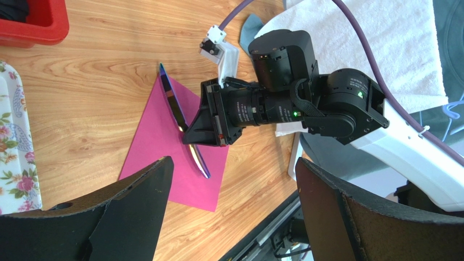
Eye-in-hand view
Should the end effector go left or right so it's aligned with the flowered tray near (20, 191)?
Left.
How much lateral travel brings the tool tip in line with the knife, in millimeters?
98mm to the left.
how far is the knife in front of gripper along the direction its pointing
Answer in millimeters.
About 199mm.
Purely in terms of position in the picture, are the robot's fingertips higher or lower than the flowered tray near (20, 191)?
Higher.
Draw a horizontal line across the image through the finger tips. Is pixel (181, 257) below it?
Yes.
